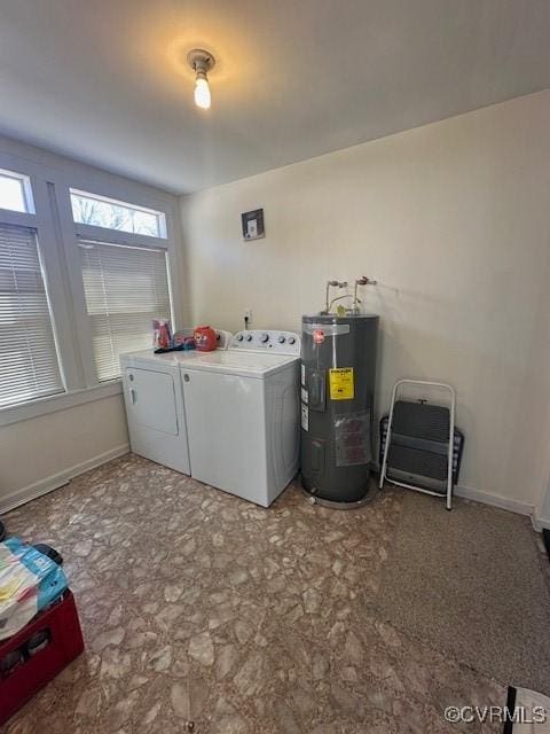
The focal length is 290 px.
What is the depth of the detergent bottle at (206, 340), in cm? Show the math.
Endpoints: (205, 325), (205, 352)
Real size ≈ 24.3 cm
Size in the image = 352 − 325 = 27 px
Depth = focal length × real size ÷ size in the image = 290 × 24.3 ÷ 27 = 261.0 cm
